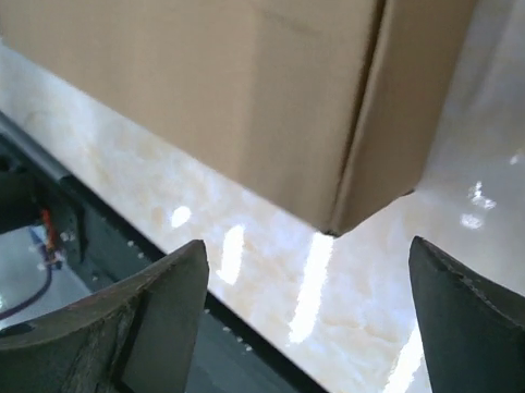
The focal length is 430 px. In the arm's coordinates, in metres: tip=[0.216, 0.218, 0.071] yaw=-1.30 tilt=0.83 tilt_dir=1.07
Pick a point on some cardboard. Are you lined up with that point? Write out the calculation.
Cardboard: pixel (288, 53)
Going straight down, the gripper lands at: (394, 200)
Gap right in the picture ≈ -0.006 m
Gap up in the picture ≈ 0.064 m
Picture right, in the arm's axes = (cos(yaw), sin(yaw)) = (cos(-1.30), sin(-1.30)) = (0.267, -0.964)
Picture up, in the arm's axes = (-sin(yaw), cos(yaw)) = (0.964, 0.267)
Move = gap right × picture right + gap up × picture up = -0.006 × (0.267, -0.964) + 0.064 × (0.964, 0.267) = (0.060, 0.023) m
Goal = tip + move = (0.216, 0.218) + (0.060, 0.023) = (0.276, 0.241) m
Distance to move = √(0.060² + 0.023²) = 0.064 m
Lined up (within 0.02 m)? 0.064 ≥ 0.02, so no
